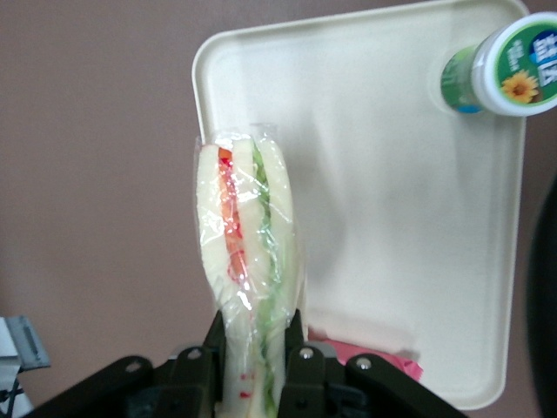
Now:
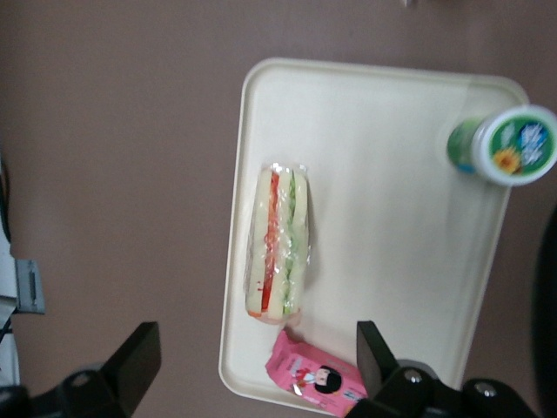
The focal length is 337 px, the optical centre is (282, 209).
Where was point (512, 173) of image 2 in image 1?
[529, 101]
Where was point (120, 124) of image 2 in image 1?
[71, 149]
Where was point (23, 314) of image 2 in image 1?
[29, 371]
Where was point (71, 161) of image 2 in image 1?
[31, 201]
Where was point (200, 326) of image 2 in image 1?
hidden
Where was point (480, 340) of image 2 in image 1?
[522, 297]
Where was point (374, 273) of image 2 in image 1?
[388, 250]
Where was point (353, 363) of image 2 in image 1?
[386, 350]
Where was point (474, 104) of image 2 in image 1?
[463, 29]
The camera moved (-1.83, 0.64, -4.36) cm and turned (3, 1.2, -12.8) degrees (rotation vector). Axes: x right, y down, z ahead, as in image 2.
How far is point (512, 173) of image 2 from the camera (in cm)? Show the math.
In image 1: (529, 101)
Lens distortion: small
Without the rotation = (529, 101) rotated by (-3, -1.2, 12.8) degrees = (531, 176)
Disparity in x = 531 − 512 = 19 px
Pixels from centre = 531 − 282 = 249 px
Depth = (focal length × move right − pixels from centre × move ahead) / disparity = (337 × (-1.83) − 249 × (-4.36)) / 19 = (-616.71 − (-1085.64)) / 19 = 468.93 / 19 = 24.7 cm
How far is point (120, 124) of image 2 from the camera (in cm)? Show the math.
In image 1: (71, 149)
Lens distortion: small
Without the rotation = (71, 149) rotated by (-3, -1.2, 12.8) degrees = (80, 120)
Disparity in x = 80 − 120 = -40 px
Pixels from centre = 80 − 282 = -202 px
Depth = (focal length × move right − pixels from centre × move ahead) / disparity = (337 × (-1.83) − (-202) × (-4.36)) / (-40) = (-616.71 − 880.72) / (-40) = -1497.43 / (-40) = 37.4 cm
